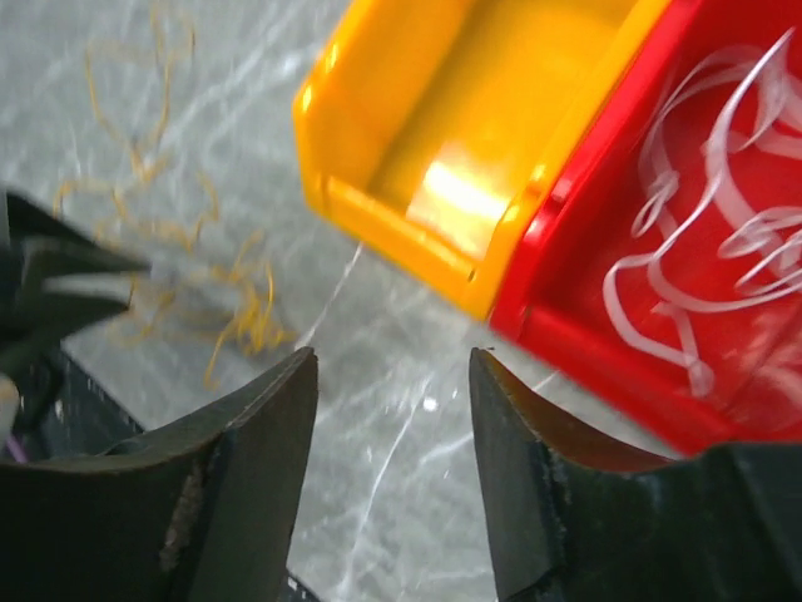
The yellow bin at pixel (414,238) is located 100 mm from the end effector's fingertips.
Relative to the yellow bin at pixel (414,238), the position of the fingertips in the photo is lower.
